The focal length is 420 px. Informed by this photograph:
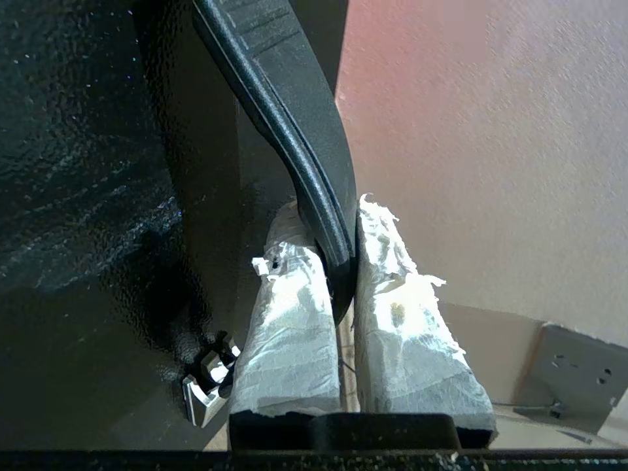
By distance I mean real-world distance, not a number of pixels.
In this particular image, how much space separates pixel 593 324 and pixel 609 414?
13.9 cm

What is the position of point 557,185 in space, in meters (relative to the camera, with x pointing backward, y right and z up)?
(-0.390, 0.221, 0.046)

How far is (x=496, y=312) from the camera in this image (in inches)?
19.80

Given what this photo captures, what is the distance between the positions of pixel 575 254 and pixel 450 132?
6.81 inches

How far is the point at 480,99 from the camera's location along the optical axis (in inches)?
14.91

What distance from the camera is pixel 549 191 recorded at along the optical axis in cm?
39.6

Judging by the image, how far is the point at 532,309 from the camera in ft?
1.572

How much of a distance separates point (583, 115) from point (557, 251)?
14.2cm

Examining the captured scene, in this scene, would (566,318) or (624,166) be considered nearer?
(624,166)

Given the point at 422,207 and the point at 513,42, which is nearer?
the point at 513,42

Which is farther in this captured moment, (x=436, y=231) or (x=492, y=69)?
(x=436, y=231)

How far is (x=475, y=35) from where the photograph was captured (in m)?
0.353

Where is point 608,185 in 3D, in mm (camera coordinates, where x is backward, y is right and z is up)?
(-369, 252, 43)

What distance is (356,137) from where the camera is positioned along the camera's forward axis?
0.460 meters

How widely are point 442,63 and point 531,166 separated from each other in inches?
4.88

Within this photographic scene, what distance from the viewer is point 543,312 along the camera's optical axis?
1.560 ft

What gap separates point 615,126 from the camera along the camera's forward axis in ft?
1.116

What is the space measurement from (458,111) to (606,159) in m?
0.127

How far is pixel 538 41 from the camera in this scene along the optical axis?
1.092ft

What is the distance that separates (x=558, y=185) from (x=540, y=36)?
132 millimetres

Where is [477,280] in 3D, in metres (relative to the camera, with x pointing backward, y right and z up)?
(-0.492, 0.187, -0.052)
